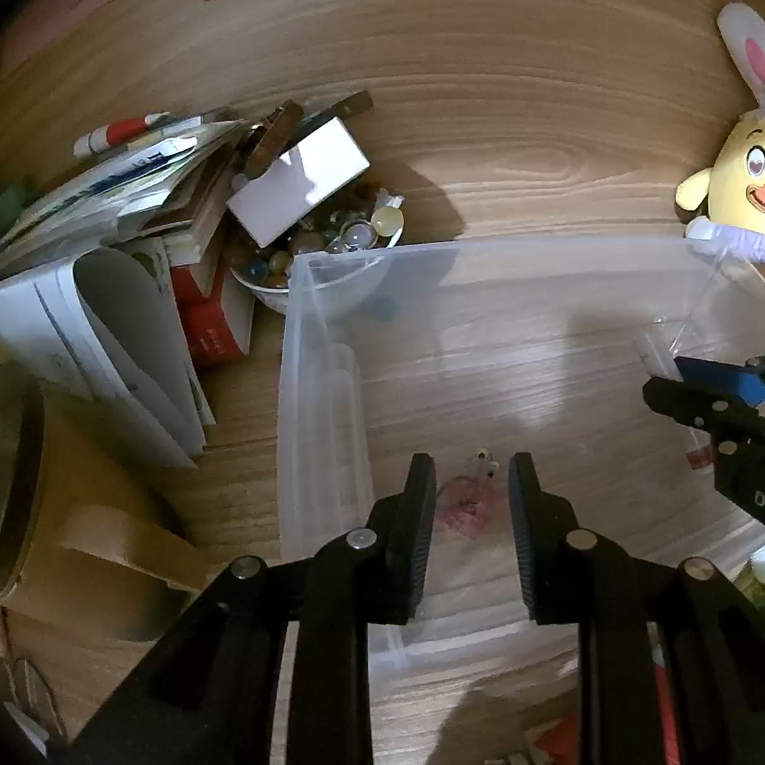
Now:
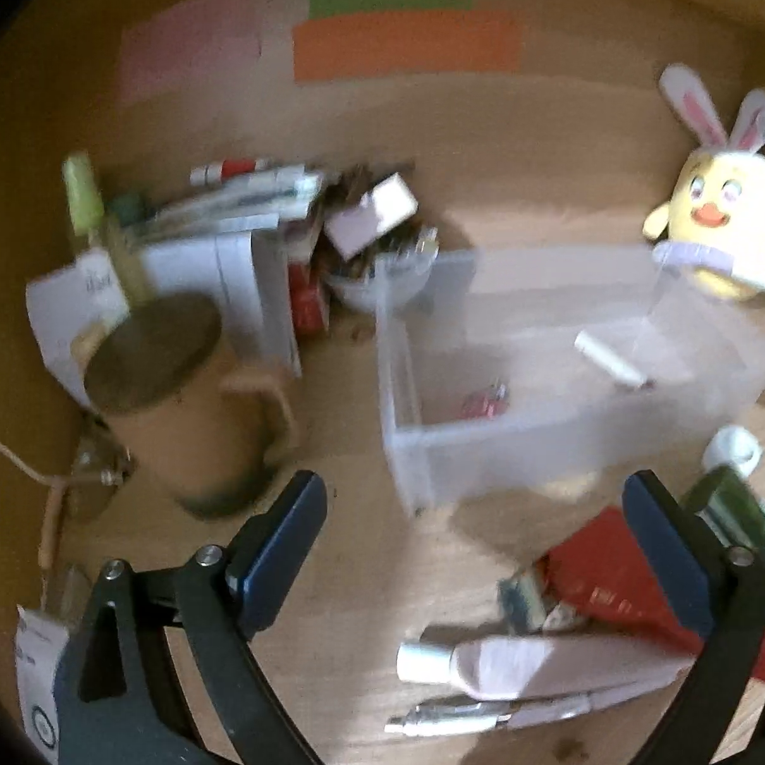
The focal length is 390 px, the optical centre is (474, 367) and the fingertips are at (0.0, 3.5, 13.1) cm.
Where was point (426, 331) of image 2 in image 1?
[383, 349]
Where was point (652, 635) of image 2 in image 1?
out of view
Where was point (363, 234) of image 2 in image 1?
[286, 210]
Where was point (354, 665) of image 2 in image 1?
out of view
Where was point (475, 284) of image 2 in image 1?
[455, 275]
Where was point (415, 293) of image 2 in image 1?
[365, 296]
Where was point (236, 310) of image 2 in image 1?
[87, 369]
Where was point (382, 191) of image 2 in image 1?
[311, 147]
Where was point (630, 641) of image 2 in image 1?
out of view
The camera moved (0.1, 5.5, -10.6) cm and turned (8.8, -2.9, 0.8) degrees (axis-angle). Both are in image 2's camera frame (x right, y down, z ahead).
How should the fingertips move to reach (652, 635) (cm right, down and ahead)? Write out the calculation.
Match in image 1: out of view, so can't triangulate
Depth by eye ≈ 12.6 cm
Right of the camera ≈ 7.7 cm
Down from the camera ≈ 11.6 cm
From the fingertips = (right, down, depth) − fingertips = (7.7, 11.6, 12.6) − (0.0, 3.5, 13.1) = (7.7, 8.1, -0.5) cm
Between the fingers? no
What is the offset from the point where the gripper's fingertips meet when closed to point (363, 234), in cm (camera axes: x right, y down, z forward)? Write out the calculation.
Match in image 1: (286, 210)
Lens distortion: too large to triangulate
Depth by eye ≈ 29.3 cm
Right of the camera ≈ -8.9 cm
Down from the camera ≈ -10.8 cm
From the fingertips = (right, down, depth) − fingertips = (-8.9, -10.8, 29.3) − (0.0, 3.5, 13.1) = (-8.9, -14.3, 16.2) cm
Between the fingers? no
